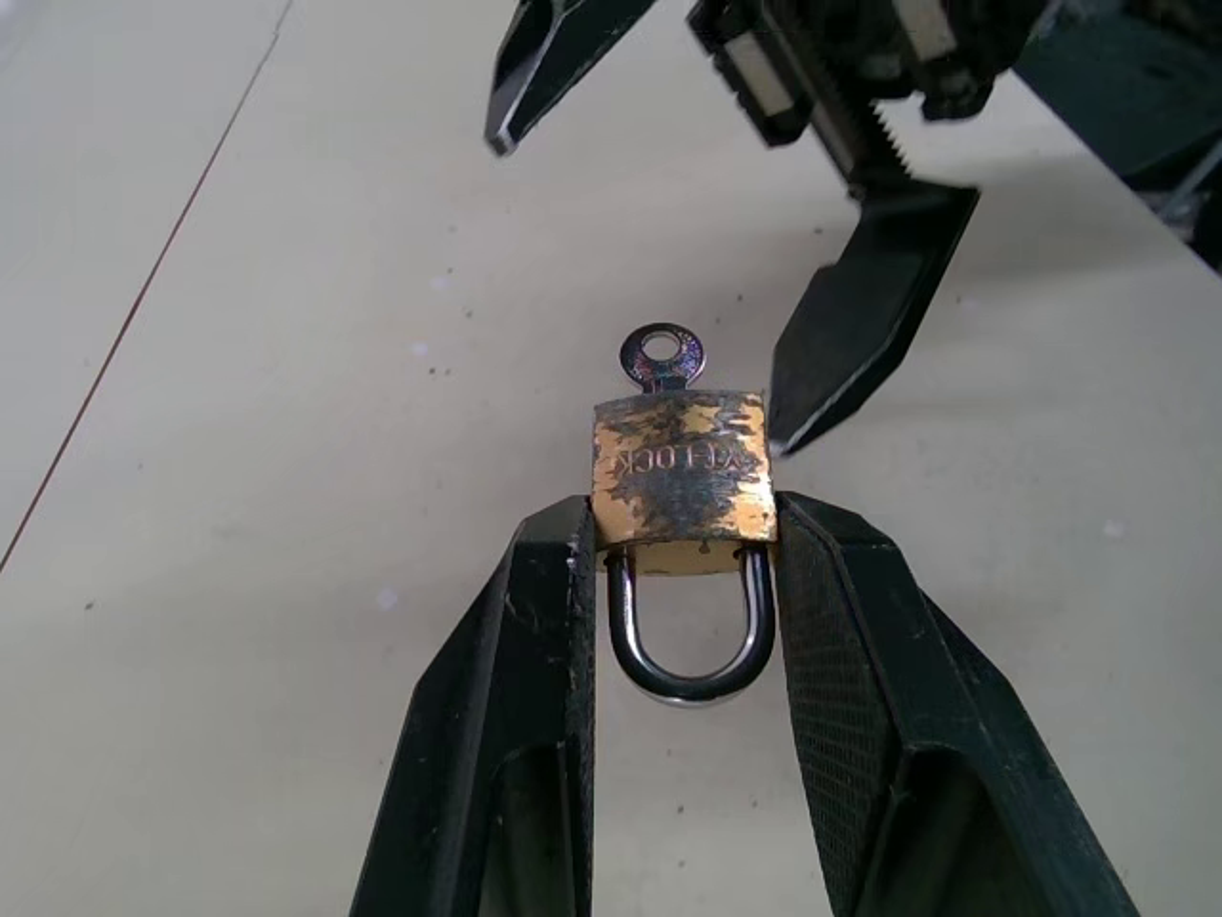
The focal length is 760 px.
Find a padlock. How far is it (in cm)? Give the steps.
Pixel: (684, 507)
Opposite edges: (596, 522), (774, 503)
Size in the image = √((774 - 596)² + (522 - 503)²) = 179 px
True size ≈ 2.3 cm
Distance = focal length × true size / size in the image = 760 × 2.3 / 179 = 9.8 cm
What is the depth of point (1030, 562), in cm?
18.6
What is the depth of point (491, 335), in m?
0.241
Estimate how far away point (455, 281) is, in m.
0.258
